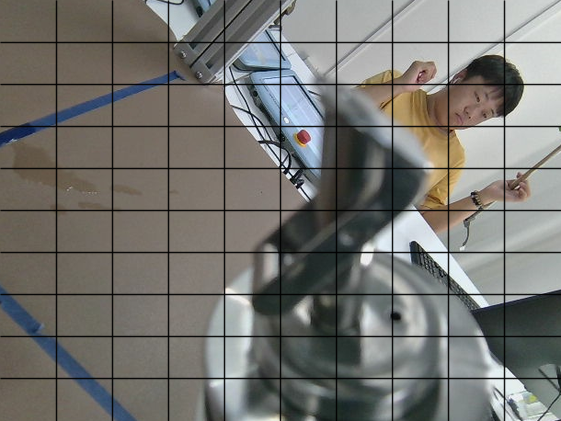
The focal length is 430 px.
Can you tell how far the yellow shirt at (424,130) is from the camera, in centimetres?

141.6 cm.

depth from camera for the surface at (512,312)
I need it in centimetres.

75.8 cm.

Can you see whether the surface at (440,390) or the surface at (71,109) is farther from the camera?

The surface at (71,109).

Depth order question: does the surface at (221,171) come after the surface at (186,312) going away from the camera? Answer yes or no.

Yes.

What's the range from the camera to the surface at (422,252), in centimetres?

111.6 cm.

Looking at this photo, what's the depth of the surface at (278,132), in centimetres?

86.5 cm.

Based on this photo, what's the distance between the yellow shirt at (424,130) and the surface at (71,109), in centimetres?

123.5 cm.

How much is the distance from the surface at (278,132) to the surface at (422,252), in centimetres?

52.6 cm.

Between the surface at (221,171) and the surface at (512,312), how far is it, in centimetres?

58.9 cm.

